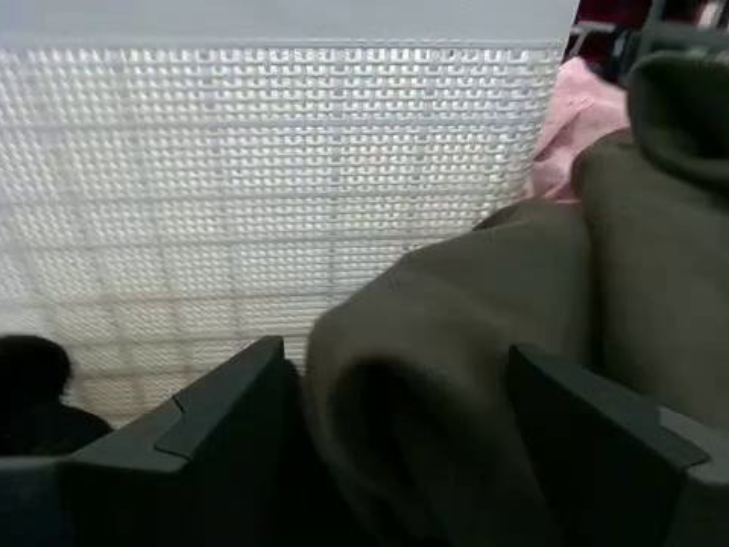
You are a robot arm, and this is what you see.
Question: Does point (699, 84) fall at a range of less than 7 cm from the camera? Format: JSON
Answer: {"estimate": false}

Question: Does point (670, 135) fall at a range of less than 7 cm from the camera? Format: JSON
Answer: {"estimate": false}

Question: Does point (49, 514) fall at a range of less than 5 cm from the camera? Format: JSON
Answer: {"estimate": true}

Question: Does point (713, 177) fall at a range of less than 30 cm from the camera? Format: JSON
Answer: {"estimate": true}

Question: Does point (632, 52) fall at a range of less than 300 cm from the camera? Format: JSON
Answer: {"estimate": false}

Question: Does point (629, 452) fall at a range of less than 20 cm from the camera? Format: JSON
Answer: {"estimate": true}

